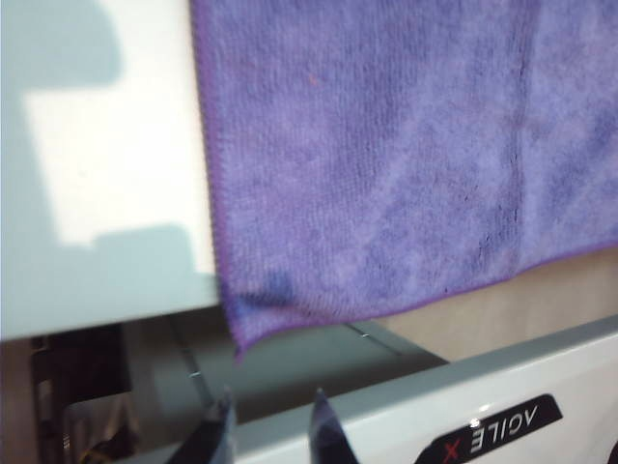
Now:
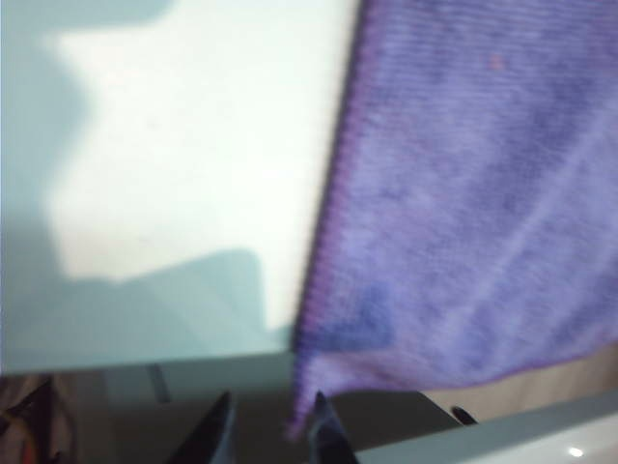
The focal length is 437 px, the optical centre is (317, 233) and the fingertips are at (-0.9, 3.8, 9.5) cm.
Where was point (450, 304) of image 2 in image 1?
[336, 250]
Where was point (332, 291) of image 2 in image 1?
[234, 254]
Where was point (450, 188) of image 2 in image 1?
[309, 169]
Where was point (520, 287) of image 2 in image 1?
[407, 230]
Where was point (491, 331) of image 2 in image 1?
[391, 267]
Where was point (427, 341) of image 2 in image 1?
[325, 280]
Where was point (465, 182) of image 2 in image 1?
[320, 162]
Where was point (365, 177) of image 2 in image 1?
[235, 175]
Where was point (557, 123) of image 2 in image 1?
[381, 106]
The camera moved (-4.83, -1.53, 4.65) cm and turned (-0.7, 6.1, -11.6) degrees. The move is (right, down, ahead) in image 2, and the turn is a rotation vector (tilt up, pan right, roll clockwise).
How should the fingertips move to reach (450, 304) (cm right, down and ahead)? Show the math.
Same point in image 1: (336, 250)
Lens distortion: small
Corrected for the turn = (336, 250) rotated by (0.7, -6.1, 11.6) degrees = (286, 243)
Disparity in x = 286 - 450 = -164 px
Pixels from centre = 286 - 317 = -31 px
Depth = (focal length * move right - pixels from centre * move ahead) / disparity = (437 * (-4.83) - (-31) * 4.65) / (-164) = (-2110.71 - (-144.15)) / (-164) = -1966.56 / (-164) = 12.0 cm
Right of the camera = (x - centre x) * depth / focal length = (450 - 317) * 12.0 / 437 = 3.7 cm
Down from the camera = (y - centre y) * depth / focal length = (304 - 233) * 12.0 / 437 = 1.9 cm
From the fingertips = (right, down, depth) - fingertips = (3.7, 1.9, 12.0) - (-0.9, 3.8, 9.5) = (4.6, -1.9, 2.5) cm
Would closing now pinch that exact spot? no
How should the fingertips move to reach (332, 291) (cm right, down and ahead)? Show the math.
Same point in image 1: (234, 254)
Lens distortion: small
Corrected for the turn = (234, 254) rotated by (0.7, -6.1, 11.6) degrees = (183, 227)
Disparity in x = 183 - 332 = -149 px
Pixels from centre = 183 - 317 = -134 px
Depth = (focal length * move right - pixels from centre * move ahead) / disparity = (437 * (-4.83) - (-134) * 4.65) / (-149) = (-2110.71 - (-623.1)) / (-149) = -1487.61 / (-149) = 10.0 cm
Right of the camera = (x - centre x) * depth / focal length = (332 - 317) * 10.0 / 437 = 0.3 cm
Down from the camera = (y - centre y) * depth / focal length = (291 - 233) * 10.0 / 437 = 1.3 cm
From the fingertips = (right, down, depth) - fingertips = (0.3, 1.3, 10.0) - (-0.9, 3.8, 9.5) = (1.2, -2.5, 0.5) cm
Would closing now pinch that exact spot? no
